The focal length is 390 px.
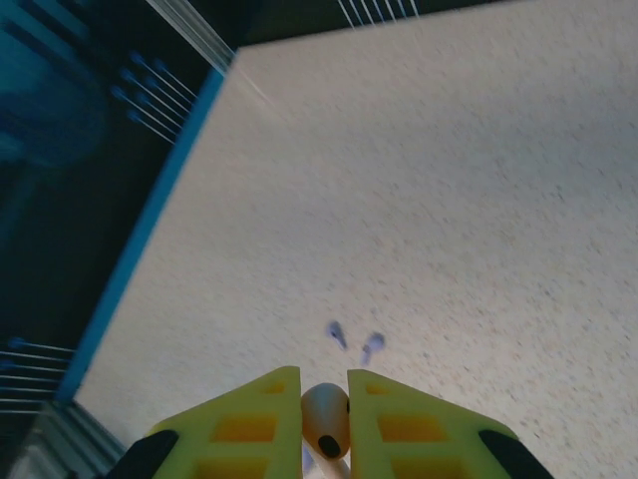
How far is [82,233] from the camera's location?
0.676 metres

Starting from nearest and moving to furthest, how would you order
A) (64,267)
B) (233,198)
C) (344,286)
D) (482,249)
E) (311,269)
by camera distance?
1. (482,249)
2. (344,286)
3. (311,269)
4. (233,198)
5. (64,267)

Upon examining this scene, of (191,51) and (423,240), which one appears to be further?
(191,51)

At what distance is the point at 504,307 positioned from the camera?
36.0cm

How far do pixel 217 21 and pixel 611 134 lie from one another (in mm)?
681

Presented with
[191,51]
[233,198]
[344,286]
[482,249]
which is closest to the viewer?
[482,249]

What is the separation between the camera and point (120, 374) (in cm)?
59.9

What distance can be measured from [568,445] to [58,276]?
29.05 inches

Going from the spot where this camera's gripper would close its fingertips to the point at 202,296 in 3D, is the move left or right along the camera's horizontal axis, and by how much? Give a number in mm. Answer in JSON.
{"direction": "left", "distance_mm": 173}

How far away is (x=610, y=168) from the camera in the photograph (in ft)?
1.174

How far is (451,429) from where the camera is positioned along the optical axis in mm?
64

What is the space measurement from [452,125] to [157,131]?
55.8cm

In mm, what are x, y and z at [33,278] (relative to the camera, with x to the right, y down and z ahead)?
(-467, 57, 628)

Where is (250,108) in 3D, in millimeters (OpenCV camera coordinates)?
(-122, -237, 684)

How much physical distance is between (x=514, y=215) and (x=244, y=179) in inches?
15.66

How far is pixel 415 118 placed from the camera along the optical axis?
0.493m

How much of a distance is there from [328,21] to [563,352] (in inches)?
22.93

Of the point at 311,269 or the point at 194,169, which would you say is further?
the point at 194,169

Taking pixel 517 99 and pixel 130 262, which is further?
pixel 130 262

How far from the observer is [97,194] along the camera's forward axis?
684mm

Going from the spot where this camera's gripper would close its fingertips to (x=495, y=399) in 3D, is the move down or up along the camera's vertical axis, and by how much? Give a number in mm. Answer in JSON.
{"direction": "down", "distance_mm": 101}

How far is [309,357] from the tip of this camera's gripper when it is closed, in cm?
36.4

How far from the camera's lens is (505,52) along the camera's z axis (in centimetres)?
46.0

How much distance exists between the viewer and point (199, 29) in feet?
2.472

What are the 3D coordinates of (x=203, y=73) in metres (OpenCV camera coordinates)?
(-0.243, -0.355, 0.809)

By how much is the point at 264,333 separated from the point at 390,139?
29.4cm

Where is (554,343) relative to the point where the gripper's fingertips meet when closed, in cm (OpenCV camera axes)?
(19.8, 5.1, 23.7)
